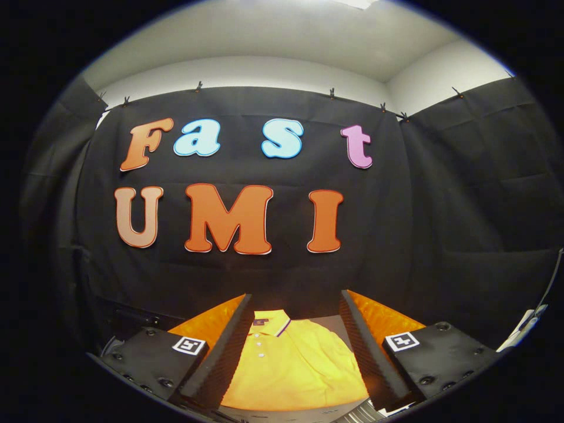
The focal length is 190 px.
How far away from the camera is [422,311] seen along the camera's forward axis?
69.5 cm

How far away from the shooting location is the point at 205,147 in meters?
0.80

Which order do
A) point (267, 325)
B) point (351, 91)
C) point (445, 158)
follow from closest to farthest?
point (267, 325)
point (445, 158)
point (351, 91)

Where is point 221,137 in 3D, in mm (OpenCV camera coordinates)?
(-290, -397, 813)

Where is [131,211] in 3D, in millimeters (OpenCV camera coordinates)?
(-724, -12, 711)

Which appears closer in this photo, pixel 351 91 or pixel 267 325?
pixel 267 325

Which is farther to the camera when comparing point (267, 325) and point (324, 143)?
point (324, 143)

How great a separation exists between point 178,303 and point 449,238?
135.0 centimetres

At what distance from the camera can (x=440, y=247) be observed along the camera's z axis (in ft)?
2.31

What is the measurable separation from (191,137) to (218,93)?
14.55 inches

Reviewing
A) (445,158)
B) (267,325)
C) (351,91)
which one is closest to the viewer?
(267,325)

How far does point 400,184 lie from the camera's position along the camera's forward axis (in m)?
0.90

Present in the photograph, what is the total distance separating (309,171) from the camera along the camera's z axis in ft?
2.75

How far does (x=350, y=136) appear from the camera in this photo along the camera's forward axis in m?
0.90

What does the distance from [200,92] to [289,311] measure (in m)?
1.41

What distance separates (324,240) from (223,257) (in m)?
0.44

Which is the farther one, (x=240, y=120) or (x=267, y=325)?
(x=240, y=120)

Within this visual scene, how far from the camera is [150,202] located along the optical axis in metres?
0.73

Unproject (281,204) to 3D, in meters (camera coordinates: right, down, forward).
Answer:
(-0.002, -0.033, 0.803)

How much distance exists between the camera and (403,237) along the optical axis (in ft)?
2.82

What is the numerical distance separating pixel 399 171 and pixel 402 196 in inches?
6.77

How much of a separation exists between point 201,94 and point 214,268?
1056mm

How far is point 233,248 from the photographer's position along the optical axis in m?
0.76
